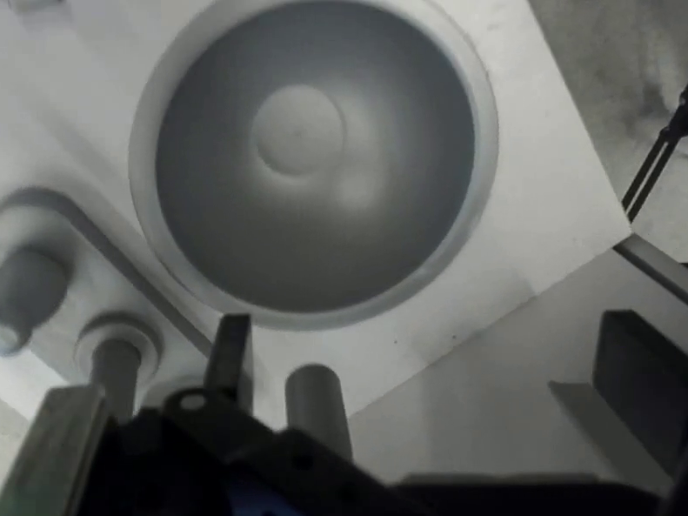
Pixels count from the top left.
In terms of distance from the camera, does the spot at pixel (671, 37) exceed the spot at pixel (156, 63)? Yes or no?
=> yes
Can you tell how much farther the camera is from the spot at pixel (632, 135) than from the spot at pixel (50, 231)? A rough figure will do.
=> about 867 millimeters
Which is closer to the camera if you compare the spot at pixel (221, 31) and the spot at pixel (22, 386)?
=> the spot at pixel (221, 31)
